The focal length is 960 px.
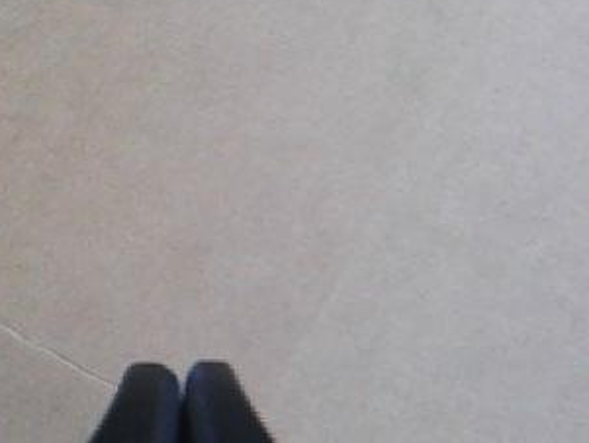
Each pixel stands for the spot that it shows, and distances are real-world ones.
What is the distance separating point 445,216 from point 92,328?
0.351ft

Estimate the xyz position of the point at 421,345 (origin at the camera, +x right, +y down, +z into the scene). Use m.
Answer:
(0.034, 0.033, 0.271)

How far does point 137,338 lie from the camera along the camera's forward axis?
0.27 meters

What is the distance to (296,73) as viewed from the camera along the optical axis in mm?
313

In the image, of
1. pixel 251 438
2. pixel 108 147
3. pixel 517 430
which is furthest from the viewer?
pixel 108 147

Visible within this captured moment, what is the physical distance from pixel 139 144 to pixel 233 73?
4.0 centimetres

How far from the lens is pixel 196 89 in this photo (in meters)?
0.31

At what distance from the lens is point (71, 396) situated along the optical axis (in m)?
0.26

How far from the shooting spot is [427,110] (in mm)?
309

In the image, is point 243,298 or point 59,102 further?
point 59,102

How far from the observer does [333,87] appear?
12.25 inches

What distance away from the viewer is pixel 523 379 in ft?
0.88

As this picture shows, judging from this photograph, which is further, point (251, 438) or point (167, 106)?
point (167, 106)

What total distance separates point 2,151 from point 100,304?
0.06 metres

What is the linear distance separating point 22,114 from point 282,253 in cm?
9.5

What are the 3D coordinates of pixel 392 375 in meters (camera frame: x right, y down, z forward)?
(0.026, 0.041, 0.266)

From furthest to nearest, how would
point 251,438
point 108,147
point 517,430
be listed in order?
point 108,147
point 517,430
point 251,438

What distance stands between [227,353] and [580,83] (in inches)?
5.62

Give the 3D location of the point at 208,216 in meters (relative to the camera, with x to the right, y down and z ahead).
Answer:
(-0.025, -0.001, 0.285)

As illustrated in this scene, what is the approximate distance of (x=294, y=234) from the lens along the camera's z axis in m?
0.28

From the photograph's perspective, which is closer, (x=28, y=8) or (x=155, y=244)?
(x=155, y=244)

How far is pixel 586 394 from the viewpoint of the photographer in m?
0.27

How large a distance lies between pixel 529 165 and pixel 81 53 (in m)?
0.14
